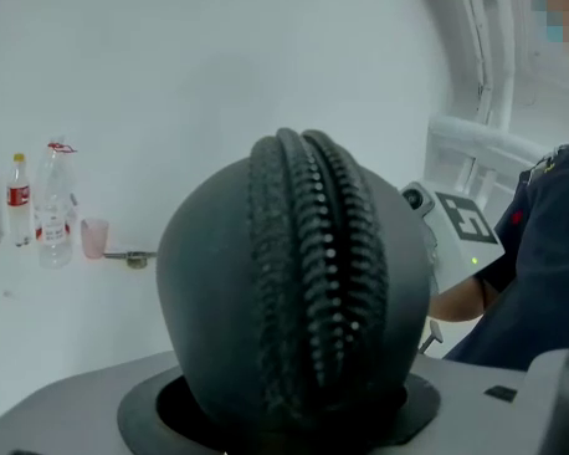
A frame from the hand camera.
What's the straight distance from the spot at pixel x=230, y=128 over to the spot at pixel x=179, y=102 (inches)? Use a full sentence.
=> The straight-line distance between the spot at pixel x=230, y=128 and the spot at pixel x=179, y=102 is 6.3 inches.
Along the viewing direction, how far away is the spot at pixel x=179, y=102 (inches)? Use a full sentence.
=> The picture puts the spot at pixel x=179, y=102 at a depth of 16.4 inches.
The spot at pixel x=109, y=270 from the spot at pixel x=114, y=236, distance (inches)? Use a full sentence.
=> The vector from the spot at pixel x=109, y=270 to the spot at pixel x=114, y=236 has a length of 4.2 inches.
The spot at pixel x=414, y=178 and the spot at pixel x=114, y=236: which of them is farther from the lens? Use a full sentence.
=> Between the spot at pixel x=114, y=236 and the spot at pixel x=414, y=178, the one that lies farther from the camera is the spot at pixel x=414, y=178.
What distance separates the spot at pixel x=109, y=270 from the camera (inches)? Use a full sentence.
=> From the look of it, the spot at pixel x=109, y=270 is 15.2 inches from the camera.
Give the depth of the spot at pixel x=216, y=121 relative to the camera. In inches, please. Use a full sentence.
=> The spot at pixel x=216, y=121 has a depth from the camera of 19.3 inches.
